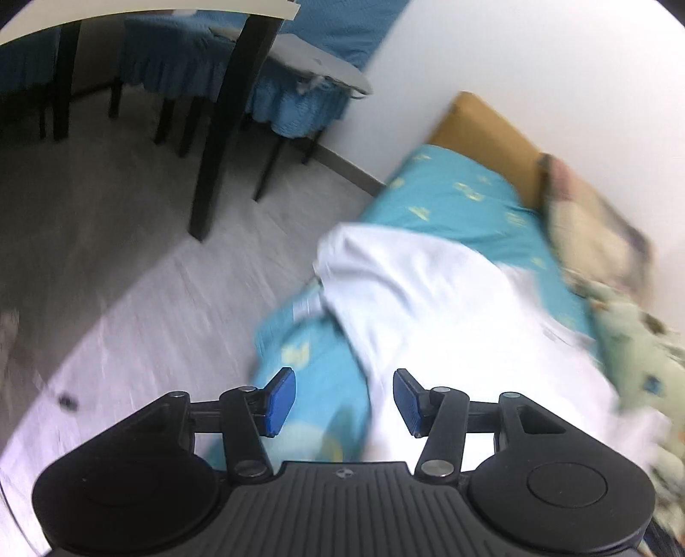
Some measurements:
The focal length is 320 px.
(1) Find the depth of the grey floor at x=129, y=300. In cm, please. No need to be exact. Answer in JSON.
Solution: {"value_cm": 58}
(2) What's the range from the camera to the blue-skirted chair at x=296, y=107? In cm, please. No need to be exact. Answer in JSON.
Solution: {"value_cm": 69}
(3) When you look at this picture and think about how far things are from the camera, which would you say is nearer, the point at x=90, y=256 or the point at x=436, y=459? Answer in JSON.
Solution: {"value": "point at x=436, y=459"}
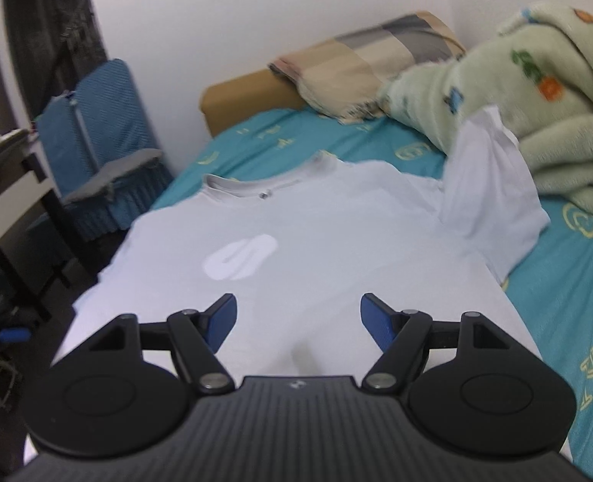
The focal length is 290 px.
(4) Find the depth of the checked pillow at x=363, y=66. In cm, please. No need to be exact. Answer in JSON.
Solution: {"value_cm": 74}
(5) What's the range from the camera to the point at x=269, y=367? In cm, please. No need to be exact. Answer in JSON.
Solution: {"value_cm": 21}
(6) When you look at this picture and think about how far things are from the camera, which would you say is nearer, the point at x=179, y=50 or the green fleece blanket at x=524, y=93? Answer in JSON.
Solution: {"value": "green fleece blanket at x=524, y=93"}
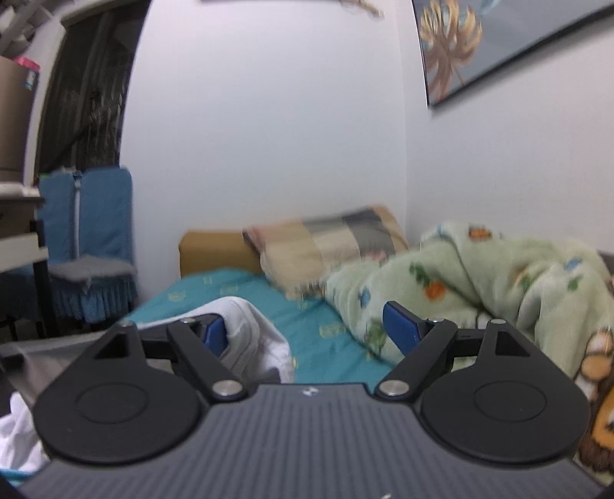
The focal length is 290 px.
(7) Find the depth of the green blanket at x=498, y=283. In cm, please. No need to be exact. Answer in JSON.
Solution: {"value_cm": 41}
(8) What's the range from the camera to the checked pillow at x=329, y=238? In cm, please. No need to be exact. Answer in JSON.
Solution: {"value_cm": 117}
